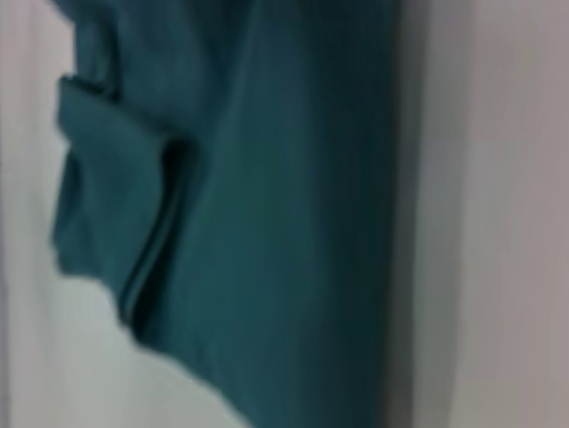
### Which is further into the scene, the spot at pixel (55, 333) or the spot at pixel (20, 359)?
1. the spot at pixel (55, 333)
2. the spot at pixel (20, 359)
2

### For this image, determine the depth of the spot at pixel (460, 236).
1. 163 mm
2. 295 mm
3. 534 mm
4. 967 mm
1

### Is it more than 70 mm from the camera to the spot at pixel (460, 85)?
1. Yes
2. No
1

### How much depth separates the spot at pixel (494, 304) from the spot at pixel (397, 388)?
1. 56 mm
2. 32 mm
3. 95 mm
2

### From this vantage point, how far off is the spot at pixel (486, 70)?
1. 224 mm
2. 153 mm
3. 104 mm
2

